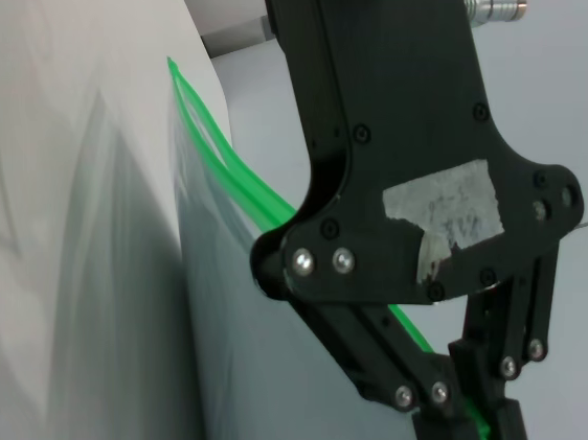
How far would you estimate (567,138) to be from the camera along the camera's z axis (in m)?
0.582

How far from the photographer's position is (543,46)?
65.9 cm

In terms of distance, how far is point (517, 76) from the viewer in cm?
64.4

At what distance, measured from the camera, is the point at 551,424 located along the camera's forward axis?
435 mm

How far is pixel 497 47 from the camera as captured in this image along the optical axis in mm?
677

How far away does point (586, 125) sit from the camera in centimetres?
58.4

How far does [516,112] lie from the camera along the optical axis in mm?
618

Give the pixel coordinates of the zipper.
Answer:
[217,143]

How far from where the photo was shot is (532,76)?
2.096 ft
